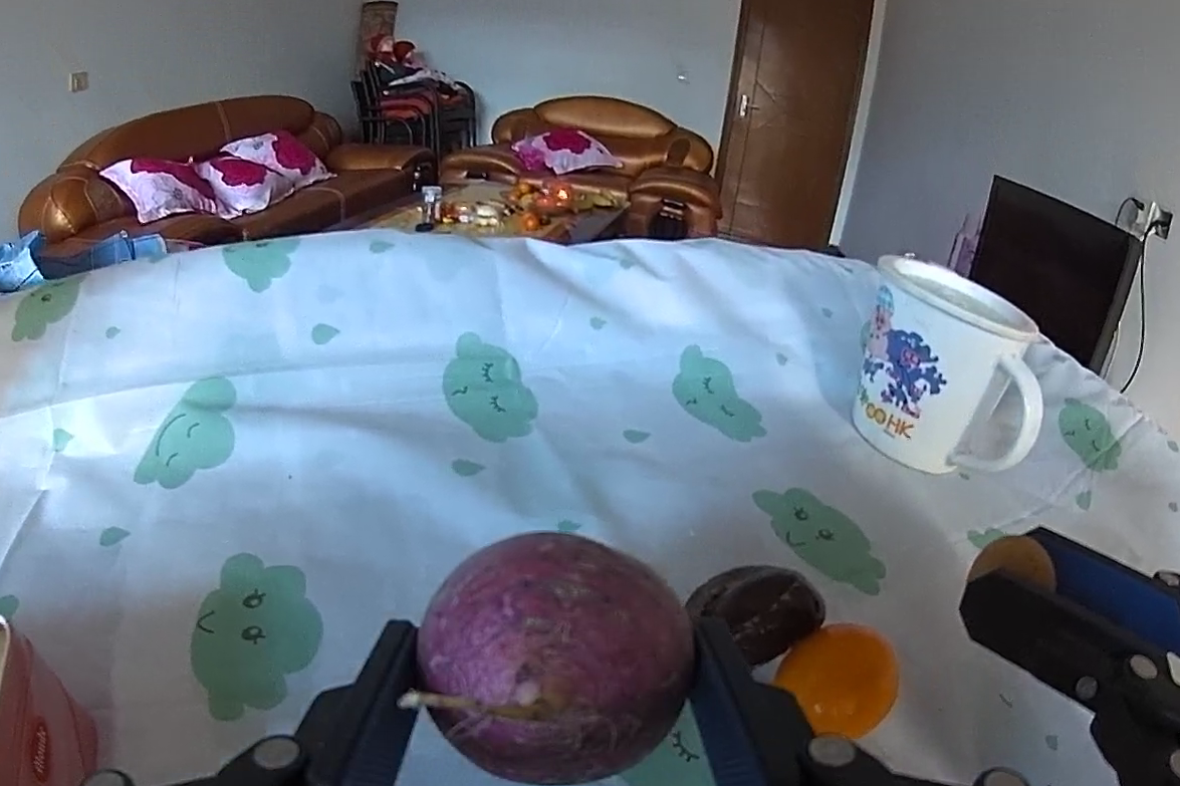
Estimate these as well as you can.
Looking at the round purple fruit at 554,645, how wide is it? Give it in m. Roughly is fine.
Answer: About 0.05 m, judging by the image.
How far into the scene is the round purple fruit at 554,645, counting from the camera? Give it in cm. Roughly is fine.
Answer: Around 9 cm.
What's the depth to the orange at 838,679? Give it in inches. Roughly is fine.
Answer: 6 in or so.
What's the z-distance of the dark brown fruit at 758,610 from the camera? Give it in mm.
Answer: I'd estimate 163 mm.
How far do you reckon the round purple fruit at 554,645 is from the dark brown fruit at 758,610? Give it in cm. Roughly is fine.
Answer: It's about 9 cm.
